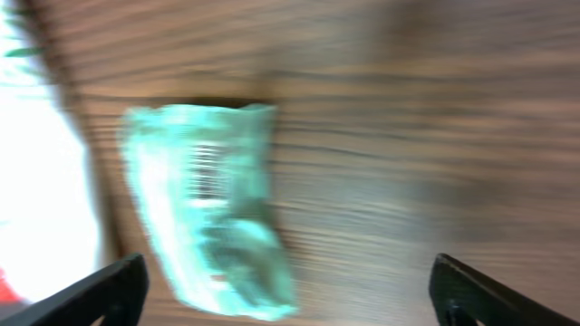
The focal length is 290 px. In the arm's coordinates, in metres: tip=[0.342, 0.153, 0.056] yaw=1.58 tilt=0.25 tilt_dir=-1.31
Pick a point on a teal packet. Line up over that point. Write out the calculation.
Teal packet: at (194, 146)
Where the gripper would land: (317, 173)
Gap right in the picture ~ -0.049 m
Gap up in the picture ~ 0.023 m
Picture right, in the arm's axes = (cos(yaw), sin(yaw)) = (cos(1.58), sin(1.58)) = (-0.009, 1.000)
Picture up, in the arm's axes = (-sin(yaw), cos(yaw)) = (-1.000, -0.009)
Move = gap right * picture right + gap up * picture up = -0.049 * (-0.009, 1.000) + 0.023 * (-1.000, -0.009) = (-0.023, -0.049) m
Goal = tip + move = (0.342, 0.153) + (-0.023, -0.049) = (0.319, 0.104) m
Length of the move = sqrt((-0.023)**2 + (-0.049)**2) = 0.054 m
Lined up already (within 0.02 m)? 0.054 >= 0.02, so no
